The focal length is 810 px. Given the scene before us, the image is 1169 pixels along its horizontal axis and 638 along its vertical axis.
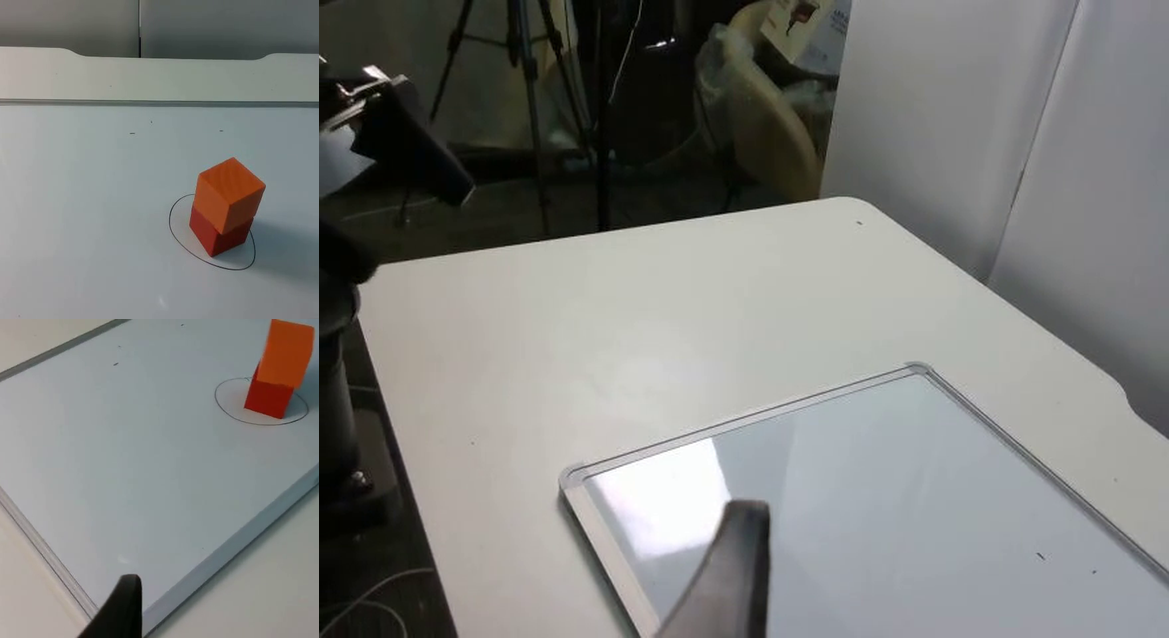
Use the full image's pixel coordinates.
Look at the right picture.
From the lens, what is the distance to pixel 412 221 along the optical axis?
95.04 inches

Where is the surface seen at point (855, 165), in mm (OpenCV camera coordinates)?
(172, -273, 1250)

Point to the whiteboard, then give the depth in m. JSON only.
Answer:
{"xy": [579, 476], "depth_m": 0.651}

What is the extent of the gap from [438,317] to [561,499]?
0.281 m

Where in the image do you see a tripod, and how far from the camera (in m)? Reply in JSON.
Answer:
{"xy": [530, 80], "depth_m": 2.129}

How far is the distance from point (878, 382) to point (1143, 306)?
0.314m

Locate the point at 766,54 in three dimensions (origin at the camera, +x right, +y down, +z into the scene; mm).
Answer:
(59, -743, 2102)

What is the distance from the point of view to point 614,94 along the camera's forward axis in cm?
302.2

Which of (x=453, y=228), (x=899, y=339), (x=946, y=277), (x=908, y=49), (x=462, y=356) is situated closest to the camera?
(x=462, y=356)

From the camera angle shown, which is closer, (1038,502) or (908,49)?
(1038,502)

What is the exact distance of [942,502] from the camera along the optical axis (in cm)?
67.4

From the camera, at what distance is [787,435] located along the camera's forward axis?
721 mm

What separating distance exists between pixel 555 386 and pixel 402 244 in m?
1.778

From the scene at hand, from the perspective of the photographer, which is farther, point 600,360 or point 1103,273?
point 1103,273

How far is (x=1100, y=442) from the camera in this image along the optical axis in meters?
0.775

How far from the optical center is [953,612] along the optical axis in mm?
583

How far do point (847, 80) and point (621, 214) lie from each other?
4.912ft

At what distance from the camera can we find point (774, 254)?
39.50 inches

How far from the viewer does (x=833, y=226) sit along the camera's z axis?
1.089 meters
